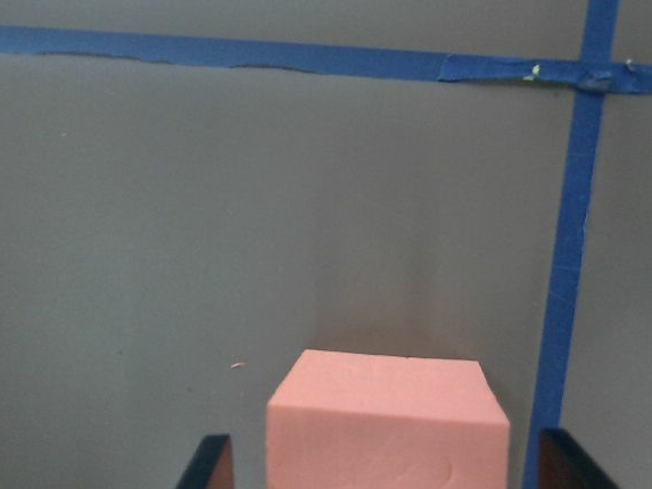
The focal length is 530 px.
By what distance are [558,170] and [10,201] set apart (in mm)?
199

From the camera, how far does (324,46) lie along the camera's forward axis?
0.607 ft

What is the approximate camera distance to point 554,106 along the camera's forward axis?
177 millimetres

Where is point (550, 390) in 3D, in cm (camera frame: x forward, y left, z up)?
(18.2, -7.8, -5.1)

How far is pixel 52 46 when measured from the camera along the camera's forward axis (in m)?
0.197

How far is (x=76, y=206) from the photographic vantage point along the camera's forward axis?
0.199 meters

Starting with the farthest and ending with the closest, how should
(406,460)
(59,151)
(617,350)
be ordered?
(59,151) → (617,350) → (406,460)

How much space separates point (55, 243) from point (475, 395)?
0.521 ft

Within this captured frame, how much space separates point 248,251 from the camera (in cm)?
19.2

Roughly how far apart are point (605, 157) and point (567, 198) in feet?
0.061

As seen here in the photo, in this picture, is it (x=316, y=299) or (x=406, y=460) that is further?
(x=316, y=299)

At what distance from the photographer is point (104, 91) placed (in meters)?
0.195

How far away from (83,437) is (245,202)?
0.110 meters

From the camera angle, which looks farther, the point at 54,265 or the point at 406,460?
the point at 54,265

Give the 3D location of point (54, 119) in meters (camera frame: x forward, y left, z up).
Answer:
(0.198, 0.100, 0.046)

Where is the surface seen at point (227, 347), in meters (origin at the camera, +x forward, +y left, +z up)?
(0.195, 0.036, -0.038)

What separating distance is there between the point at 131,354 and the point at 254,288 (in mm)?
54

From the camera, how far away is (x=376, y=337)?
0.616 ft

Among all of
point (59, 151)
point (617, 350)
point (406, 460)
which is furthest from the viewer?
point (59, 151)

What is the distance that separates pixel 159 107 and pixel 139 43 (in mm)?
24

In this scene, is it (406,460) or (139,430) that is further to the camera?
(139,430)

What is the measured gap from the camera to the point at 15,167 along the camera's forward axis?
0.201 metres

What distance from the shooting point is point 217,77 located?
190 millimetres
